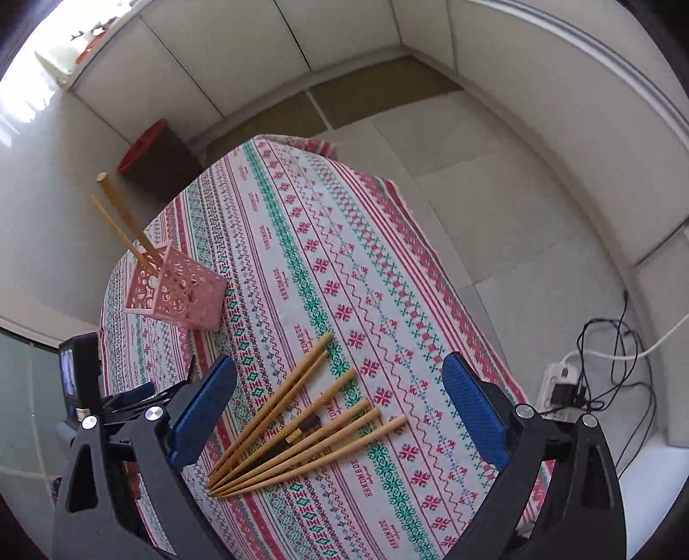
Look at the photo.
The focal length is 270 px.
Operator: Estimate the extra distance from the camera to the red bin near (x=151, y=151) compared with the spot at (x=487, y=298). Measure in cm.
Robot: Around 19.0 cm, I think.
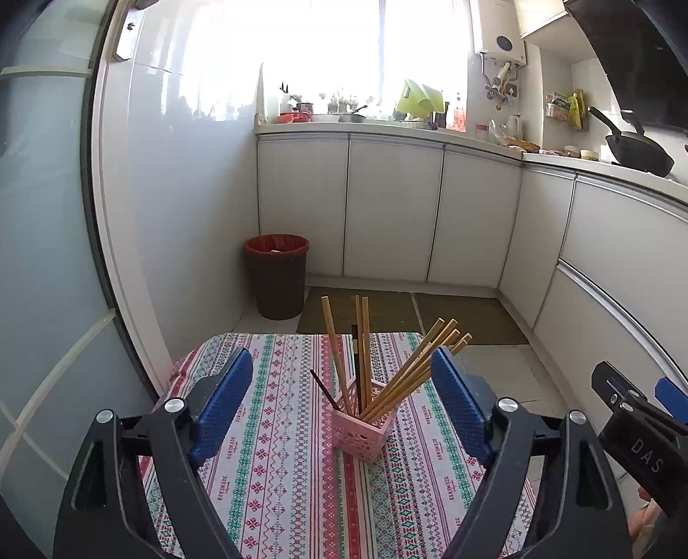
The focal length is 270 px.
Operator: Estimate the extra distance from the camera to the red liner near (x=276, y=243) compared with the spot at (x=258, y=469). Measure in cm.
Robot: Around 87.7 cm, I think.
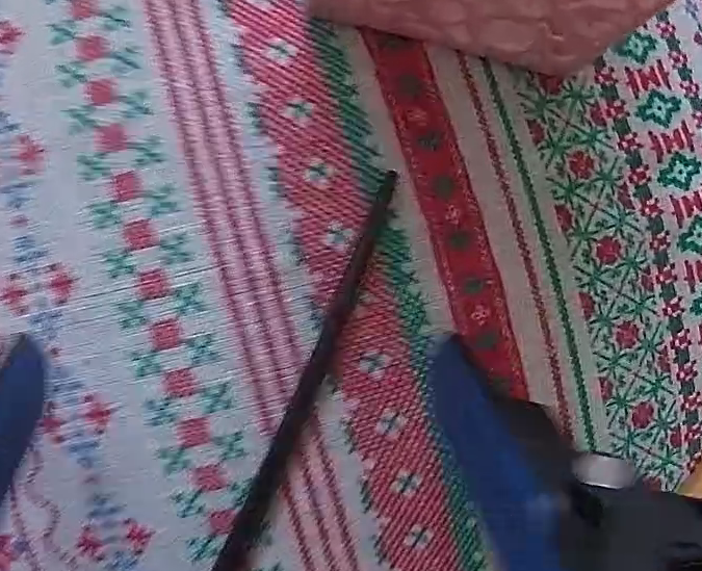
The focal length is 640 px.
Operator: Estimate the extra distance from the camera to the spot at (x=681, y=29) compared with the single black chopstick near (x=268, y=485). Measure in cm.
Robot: Around 2.4 cm, I think.
